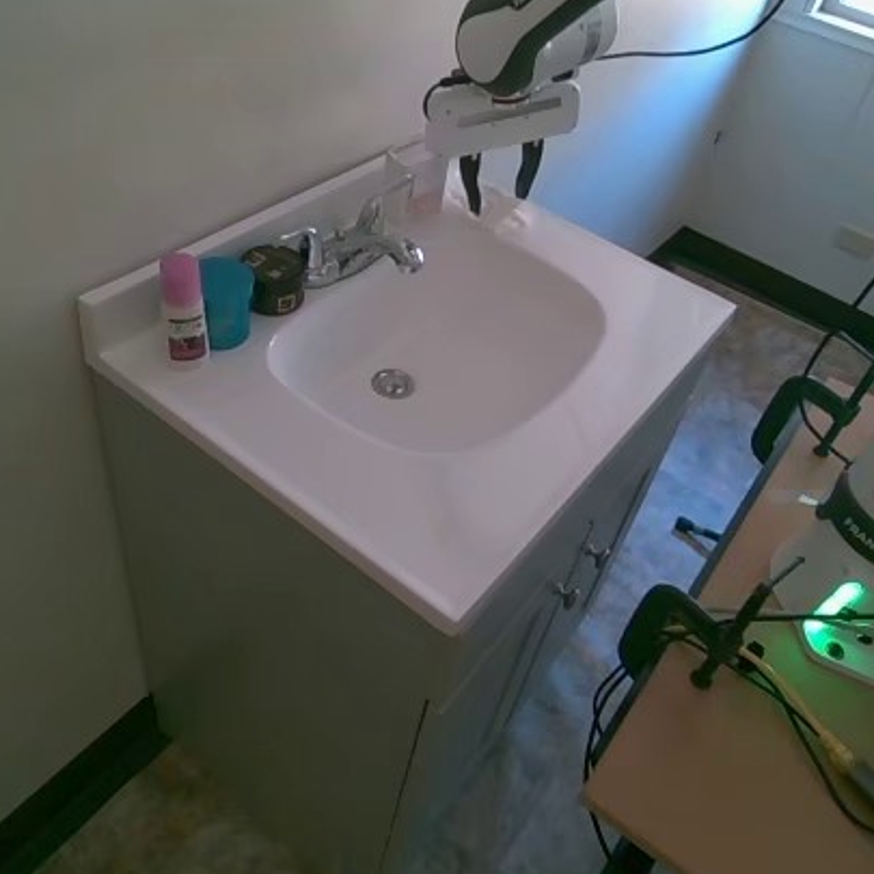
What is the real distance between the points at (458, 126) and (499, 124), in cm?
5.5
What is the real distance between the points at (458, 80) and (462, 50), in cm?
13.8
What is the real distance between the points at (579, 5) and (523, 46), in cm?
7.4
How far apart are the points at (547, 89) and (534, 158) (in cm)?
10.3
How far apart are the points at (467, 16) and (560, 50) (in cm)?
9.9
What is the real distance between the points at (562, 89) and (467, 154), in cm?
13.7
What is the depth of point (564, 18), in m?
0.77
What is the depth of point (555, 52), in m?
0.85
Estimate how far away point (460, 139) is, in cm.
103.0
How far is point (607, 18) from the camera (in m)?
0.87
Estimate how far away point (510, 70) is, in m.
0.83
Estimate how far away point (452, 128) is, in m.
1.02
